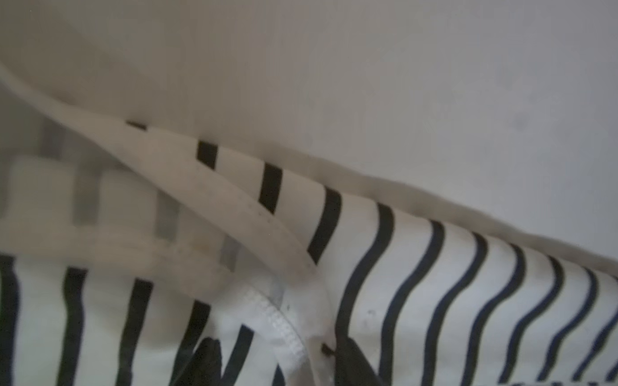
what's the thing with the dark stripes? It looks like a piece of white fabric with black stripes.
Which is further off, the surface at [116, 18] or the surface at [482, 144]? The surface at [482, 144]
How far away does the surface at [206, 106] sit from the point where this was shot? Approx. 3 inches
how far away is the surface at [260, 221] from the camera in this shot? Approx. 3 inches
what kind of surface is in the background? a plain pale grey or whitish surface
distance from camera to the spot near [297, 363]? Approx. 4 inches
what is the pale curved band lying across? The pale band lies across the black-and-white striped material.
